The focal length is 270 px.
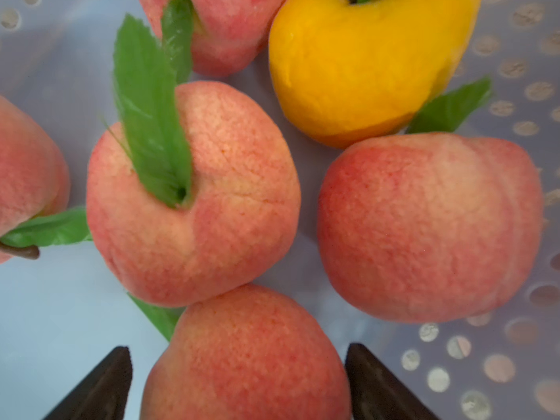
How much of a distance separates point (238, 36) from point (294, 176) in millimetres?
56

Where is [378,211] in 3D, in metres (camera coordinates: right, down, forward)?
(0.031, 0.000, 0.092)

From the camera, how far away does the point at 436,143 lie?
0.299ft

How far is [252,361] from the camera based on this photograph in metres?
0.07

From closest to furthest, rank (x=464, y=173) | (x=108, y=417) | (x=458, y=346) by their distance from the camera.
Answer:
(x=108, y=417) < (x=464, y=173) < (x=458, y=346)

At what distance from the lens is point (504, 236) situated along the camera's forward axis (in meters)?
0.09

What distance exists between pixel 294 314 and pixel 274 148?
0.162ft

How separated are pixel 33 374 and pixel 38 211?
0.08 metres

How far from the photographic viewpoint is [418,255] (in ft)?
0.29

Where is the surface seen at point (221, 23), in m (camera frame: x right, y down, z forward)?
(-0.021, -0.061, 0.091)

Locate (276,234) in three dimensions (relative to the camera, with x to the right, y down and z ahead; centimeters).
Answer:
(-0.2, 0.7, 8.0)

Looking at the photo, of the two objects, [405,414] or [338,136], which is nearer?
[405,414]

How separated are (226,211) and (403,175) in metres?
0.06

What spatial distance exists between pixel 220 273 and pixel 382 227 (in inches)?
2.10

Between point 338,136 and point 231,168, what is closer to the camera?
point 231,168

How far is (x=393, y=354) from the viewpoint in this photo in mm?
139

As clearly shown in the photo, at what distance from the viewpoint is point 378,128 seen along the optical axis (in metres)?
0.10

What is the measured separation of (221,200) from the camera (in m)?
0.07

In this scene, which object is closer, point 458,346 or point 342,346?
point 458,346

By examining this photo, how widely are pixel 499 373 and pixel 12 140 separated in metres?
0.18

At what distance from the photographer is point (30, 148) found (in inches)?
3.21

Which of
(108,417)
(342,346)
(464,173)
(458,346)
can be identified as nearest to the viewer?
(108,417)

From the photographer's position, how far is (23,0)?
97 millimetres
